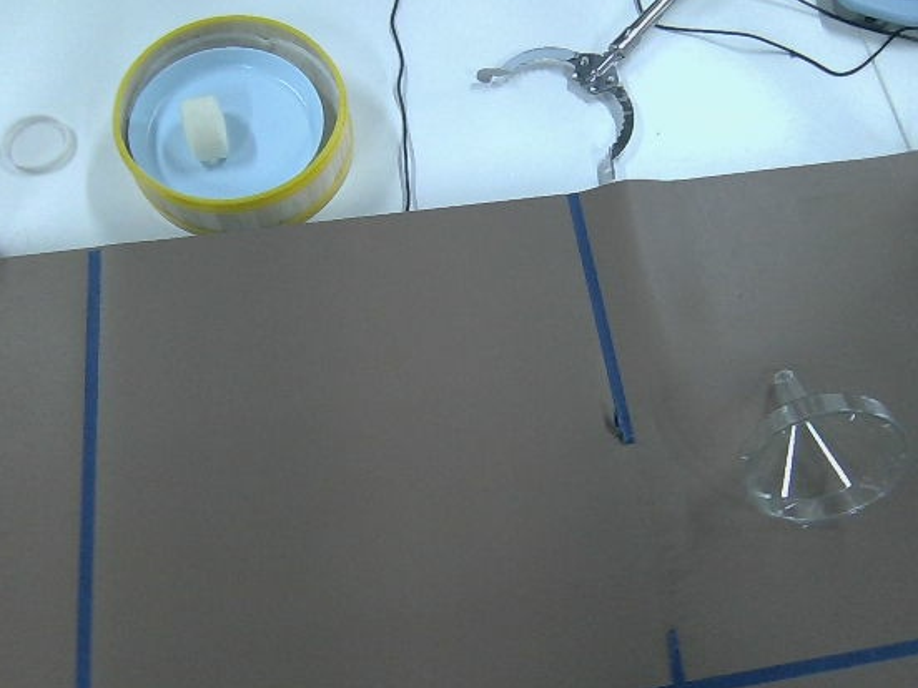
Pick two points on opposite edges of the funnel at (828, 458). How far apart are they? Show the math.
Actual size ≈ 11.5 cm
Endpoints: (757, 435), (896, 481)
Size in pixels = sqrt((896 - 757)^2 + (481 - 435)^2) = 146 px
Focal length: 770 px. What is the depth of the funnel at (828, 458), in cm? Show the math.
Depth = focal length * actual size / size in pixels = 770 * 11.5 / 146 = 60.7 cm
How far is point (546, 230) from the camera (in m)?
0.65
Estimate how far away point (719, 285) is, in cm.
64.3
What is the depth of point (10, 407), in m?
0.58
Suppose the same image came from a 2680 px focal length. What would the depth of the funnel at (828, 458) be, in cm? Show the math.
Depth = focal length * actual size / size in pixels = 2680 * 11.5 / 146 = 211.1 cm
